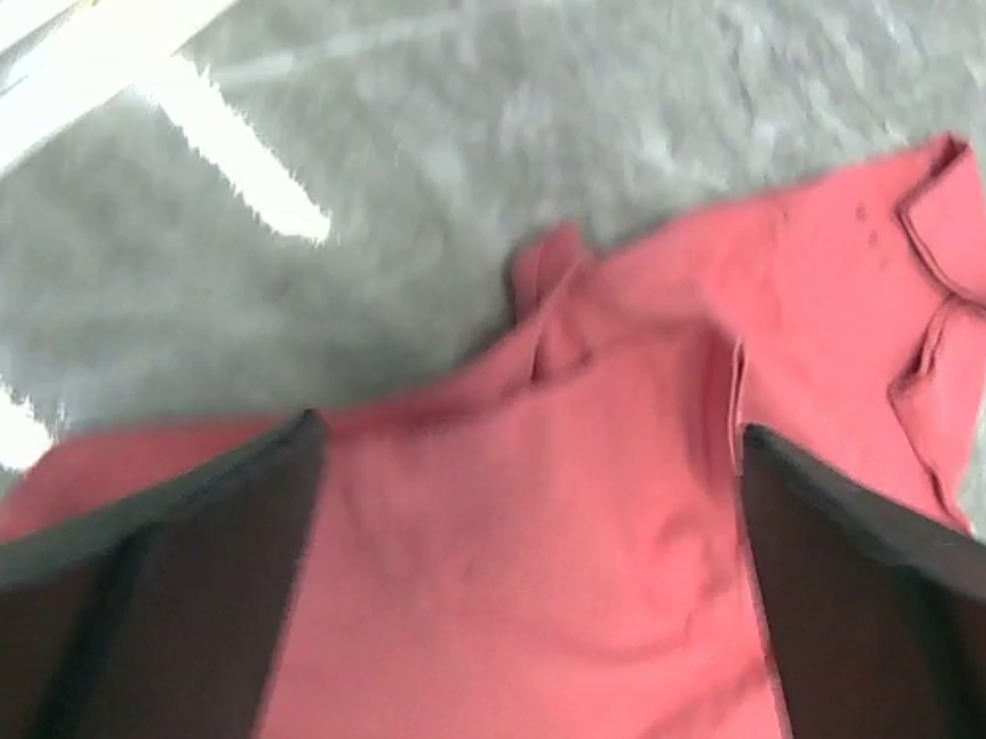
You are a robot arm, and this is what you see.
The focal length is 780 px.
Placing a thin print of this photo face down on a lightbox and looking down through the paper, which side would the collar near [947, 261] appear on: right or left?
left
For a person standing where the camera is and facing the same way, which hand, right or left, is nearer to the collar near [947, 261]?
right
